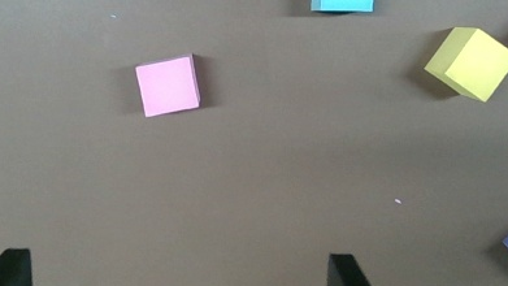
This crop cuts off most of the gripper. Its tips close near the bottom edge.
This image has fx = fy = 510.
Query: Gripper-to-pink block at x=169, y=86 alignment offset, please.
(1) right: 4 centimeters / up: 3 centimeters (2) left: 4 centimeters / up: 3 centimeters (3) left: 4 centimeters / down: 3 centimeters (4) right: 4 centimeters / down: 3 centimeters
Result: 2
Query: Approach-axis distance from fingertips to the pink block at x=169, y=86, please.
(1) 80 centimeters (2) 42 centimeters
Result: 2
